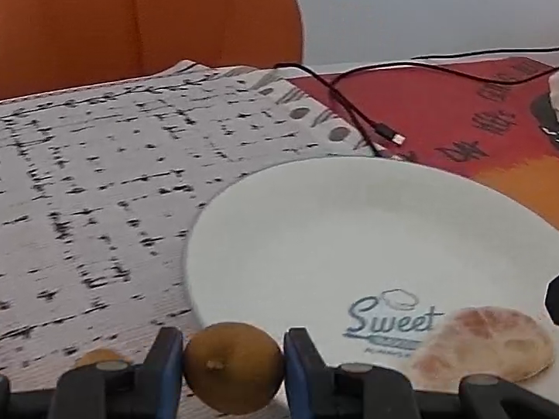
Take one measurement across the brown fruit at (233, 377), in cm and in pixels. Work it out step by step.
Actual size ≈ 2.2 cm
Edge pixels: (233, 322), (233, 413)
Size in the image = 413 − 322 = 91 px
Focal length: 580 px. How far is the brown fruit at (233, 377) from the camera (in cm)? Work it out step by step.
Distance = focal length × actual size / size in the image = 580 × 2.2 / 91 = 14.0 cm
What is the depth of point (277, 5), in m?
0.815
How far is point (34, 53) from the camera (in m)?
0.631
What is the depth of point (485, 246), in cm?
30.2
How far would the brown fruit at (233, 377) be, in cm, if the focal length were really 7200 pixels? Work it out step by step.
Distance = focal length × actual size / size in the image = 7200 × 2.2 / 91 = 174.1 cm
